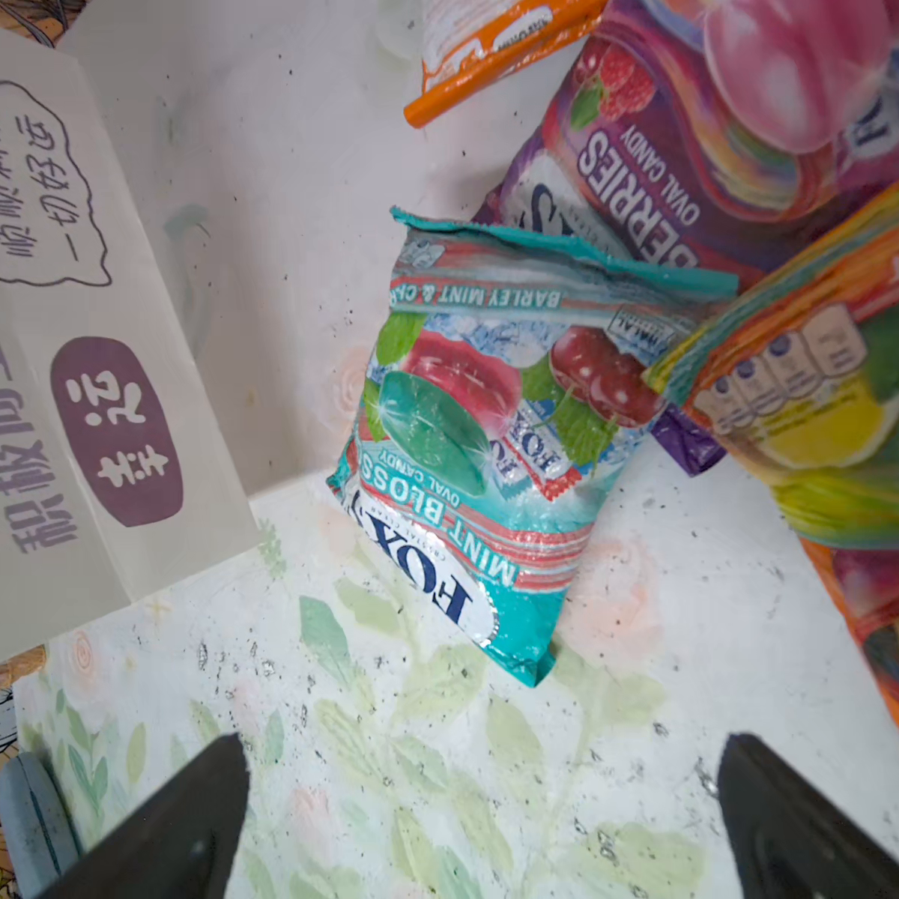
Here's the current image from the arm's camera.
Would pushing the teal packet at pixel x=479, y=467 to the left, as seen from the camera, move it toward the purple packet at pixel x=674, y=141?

no

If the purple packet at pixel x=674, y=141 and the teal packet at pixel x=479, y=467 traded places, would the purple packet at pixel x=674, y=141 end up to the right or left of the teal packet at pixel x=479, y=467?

left

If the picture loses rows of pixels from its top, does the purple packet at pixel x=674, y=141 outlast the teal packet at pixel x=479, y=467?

no

